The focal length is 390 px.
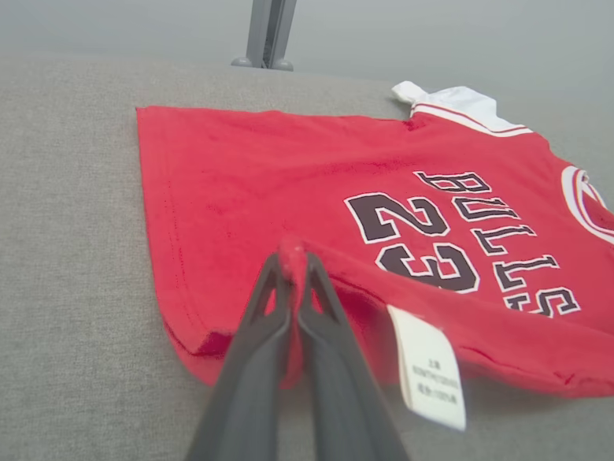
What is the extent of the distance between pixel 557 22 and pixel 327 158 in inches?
29.78

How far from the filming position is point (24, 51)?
359mm

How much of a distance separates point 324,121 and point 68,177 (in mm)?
211

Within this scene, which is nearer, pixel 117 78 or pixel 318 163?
pixel 318 163

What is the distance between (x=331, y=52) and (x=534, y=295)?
612 millimetres

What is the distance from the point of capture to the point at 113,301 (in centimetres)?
20.9

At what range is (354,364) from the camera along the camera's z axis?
69 millimetres

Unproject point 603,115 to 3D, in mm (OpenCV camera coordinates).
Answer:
(479, -186, 616)

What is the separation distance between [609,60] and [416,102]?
2.537ft

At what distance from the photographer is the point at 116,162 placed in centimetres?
27.4

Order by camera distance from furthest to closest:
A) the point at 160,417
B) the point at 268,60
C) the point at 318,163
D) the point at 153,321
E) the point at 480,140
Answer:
the point at 268,60
the point at 480,140
the point at 318,163
the point at 153,321
the point at 160,417

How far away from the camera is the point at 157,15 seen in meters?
0.617

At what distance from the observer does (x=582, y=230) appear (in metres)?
0.331

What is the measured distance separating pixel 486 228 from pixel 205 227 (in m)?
0.220

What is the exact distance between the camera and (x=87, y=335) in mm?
196

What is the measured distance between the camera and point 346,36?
715 millimetres

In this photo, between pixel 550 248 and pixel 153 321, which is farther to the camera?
pixel 550 248

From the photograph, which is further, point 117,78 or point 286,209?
point 117,78

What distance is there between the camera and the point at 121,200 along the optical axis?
25.3cm

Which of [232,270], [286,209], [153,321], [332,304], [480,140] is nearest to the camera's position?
[332,304]

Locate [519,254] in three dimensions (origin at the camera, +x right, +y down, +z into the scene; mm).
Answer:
(163, 19, 296)

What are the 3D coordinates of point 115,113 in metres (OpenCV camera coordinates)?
(-0.157, -0.096, 0.312)

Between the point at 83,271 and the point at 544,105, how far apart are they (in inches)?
24.60
